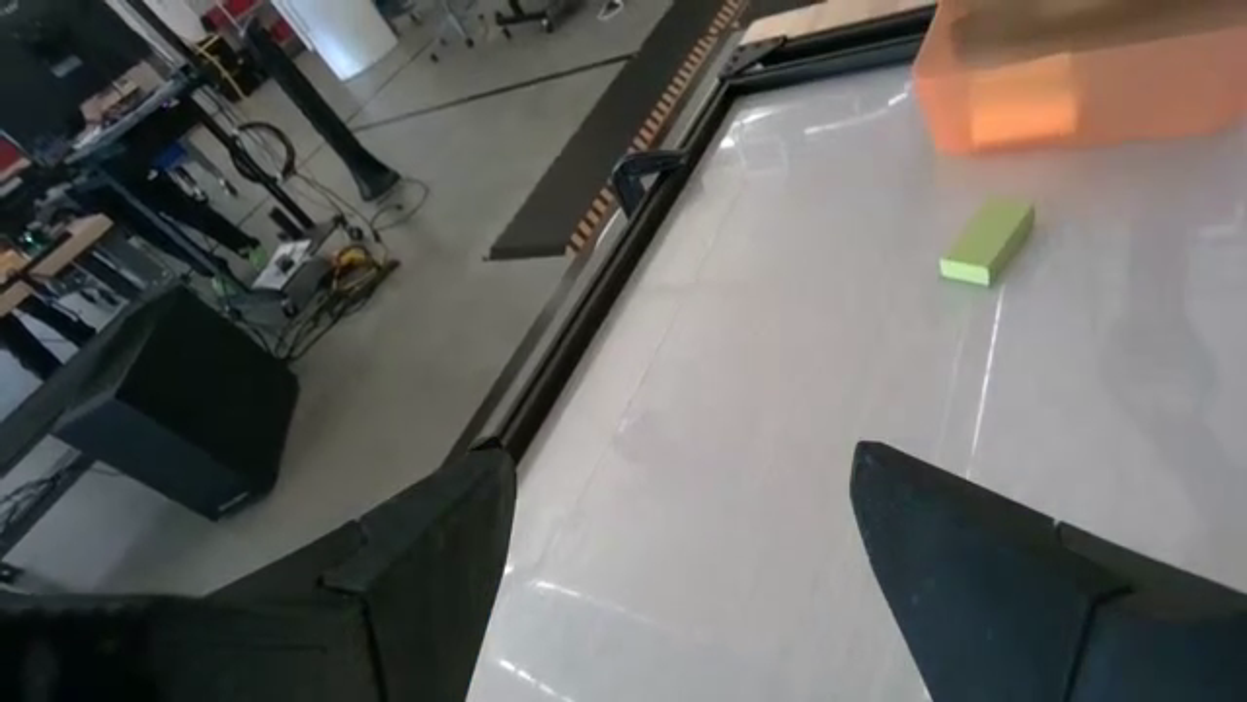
Does a 5 cm opening suffice to grasp the green block across its width? Answer yes or no. Yes.
